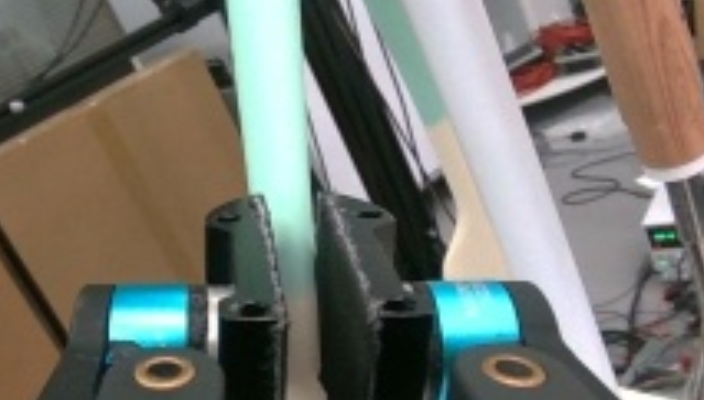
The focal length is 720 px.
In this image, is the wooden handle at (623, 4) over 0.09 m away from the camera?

Yes

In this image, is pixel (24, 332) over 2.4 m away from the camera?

No

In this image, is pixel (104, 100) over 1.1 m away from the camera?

Yes

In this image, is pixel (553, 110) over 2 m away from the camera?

Yes

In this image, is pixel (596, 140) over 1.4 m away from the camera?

Yes

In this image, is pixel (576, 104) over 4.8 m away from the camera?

No

